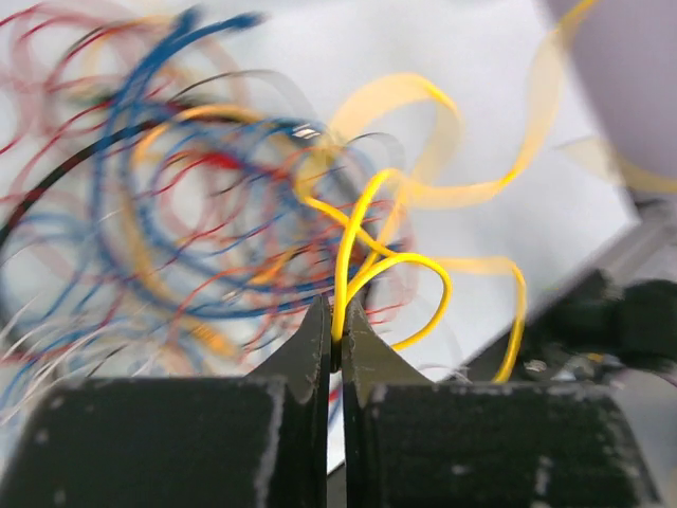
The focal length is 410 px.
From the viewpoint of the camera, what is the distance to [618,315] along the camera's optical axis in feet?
1.367

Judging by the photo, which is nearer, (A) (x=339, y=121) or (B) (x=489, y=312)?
(A) (x=339, y=121)

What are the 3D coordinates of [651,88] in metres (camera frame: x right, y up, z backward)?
(0.446, 0.243, -0.591)

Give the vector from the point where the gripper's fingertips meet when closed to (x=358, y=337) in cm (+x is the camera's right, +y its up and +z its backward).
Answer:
(0.6, -0.2, 4.6)

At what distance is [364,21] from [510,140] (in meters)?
0.226

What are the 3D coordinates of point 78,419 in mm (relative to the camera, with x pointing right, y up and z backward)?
(-21, -13, -32)

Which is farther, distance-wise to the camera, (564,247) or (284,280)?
(564,247)

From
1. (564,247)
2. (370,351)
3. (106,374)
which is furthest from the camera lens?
(564,247)

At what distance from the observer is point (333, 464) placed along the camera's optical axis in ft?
0.352

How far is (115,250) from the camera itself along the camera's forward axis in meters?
0.306

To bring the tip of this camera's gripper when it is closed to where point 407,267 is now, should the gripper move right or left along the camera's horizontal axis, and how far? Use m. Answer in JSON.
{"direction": "right", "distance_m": 0.068}

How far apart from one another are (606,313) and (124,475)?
509 mm

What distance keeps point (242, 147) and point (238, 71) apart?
7.4cm

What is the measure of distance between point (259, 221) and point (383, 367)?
0.946 feet

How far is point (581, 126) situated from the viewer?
0.580 m

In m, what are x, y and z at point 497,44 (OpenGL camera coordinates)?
(0.200, 0.272, -0.527)

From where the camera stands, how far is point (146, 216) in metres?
0.317

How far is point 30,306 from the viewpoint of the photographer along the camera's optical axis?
0.921ft

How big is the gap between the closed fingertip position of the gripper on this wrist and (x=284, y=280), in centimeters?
21.3

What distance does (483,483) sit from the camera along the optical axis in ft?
0.096

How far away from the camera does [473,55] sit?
1.654 feet

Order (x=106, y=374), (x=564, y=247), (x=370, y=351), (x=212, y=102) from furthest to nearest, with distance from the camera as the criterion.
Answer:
(x=564, y=247)
(x=212, y=102)
(x=106, y=374)
(x=370, y=351)

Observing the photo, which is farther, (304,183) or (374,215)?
(374,215)

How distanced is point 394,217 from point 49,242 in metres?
0.293

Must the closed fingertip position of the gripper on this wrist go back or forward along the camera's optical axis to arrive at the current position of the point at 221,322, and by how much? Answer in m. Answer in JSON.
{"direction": "forward", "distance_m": 0.183}

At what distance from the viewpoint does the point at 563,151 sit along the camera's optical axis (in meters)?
0.555

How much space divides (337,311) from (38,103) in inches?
12.20
